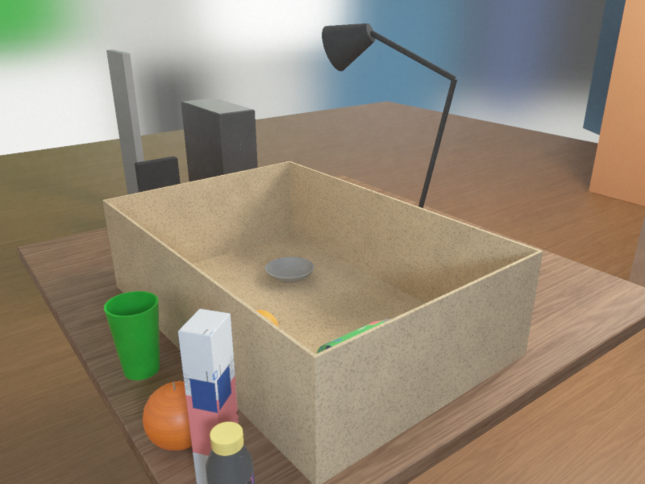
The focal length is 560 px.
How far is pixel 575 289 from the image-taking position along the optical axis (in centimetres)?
103.4

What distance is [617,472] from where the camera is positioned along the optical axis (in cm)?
151.1

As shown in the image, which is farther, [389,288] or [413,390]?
[389,288]

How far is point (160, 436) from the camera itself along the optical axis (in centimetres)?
63.4

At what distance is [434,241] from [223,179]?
44.1 cm

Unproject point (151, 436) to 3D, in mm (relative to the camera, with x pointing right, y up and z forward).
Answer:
(-195, -221, 642)

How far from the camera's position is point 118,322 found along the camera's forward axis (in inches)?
29.27

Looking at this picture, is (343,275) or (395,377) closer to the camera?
(395,377)

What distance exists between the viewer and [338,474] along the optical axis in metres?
0.634

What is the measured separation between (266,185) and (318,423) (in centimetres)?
68.3

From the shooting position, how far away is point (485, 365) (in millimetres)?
777

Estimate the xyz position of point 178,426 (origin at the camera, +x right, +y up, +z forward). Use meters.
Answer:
(-0.161, -0.207, 0.632)

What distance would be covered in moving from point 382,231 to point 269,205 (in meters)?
0.293

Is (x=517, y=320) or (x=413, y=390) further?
(x=517, y=320)

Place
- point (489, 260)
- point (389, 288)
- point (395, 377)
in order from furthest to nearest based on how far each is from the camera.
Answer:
point (389, 288)
point (489, 260)
point (395, 377)

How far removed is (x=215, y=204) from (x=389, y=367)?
0.606 metres

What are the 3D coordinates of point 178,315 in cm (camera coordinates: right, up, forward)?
(-21.1, -10.8, 82.5)

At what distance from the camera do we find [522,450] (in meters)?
1.585

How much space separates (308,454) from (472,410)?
0.241 metres

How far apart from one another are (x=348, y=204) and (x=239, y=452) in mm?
631

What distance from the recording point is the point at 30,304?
2346 millimetres

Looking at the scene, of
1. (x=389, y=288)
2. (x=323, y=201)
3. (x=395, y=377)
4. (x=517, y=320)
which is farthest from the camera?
(x=323, y=201)

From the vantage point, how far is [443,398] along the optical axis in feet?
2.403
